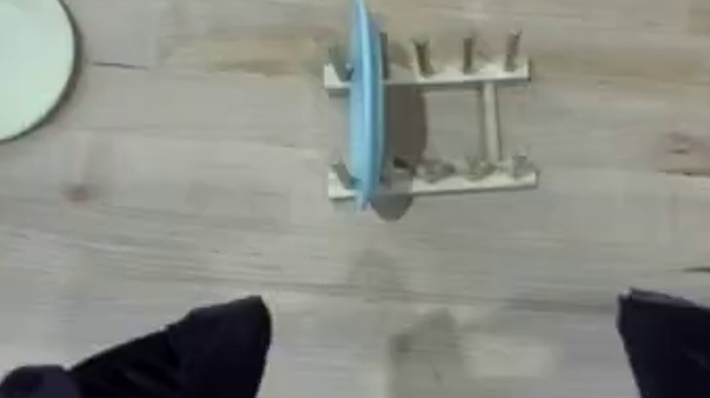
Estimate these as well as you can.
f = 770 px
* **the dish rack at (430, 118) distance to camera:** 48.6 centimetres
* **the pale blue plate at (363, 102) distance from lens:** 37.8 centimetres
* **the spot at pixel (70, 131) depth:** 51.2 centimetres
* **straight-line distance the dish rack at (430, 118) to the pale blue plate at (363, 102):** 11.7 centimetres
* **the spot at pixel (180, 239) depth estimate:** 49.1 centimetres
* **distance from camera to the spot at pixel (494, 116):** 47.9 centimetres
